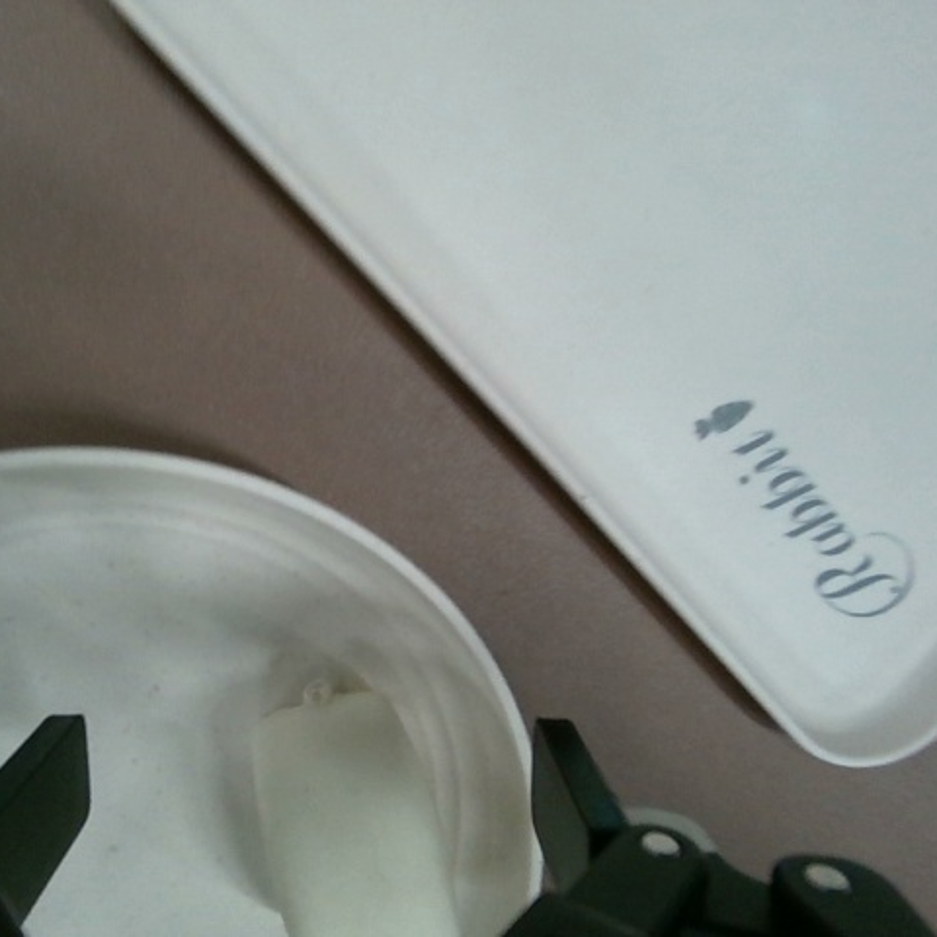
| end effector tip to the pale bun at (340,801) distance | 1.3 centimetres |
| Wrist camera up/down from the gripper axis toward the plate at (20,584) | up |
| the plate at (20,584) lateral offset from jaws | left by 5.9 centimetres |
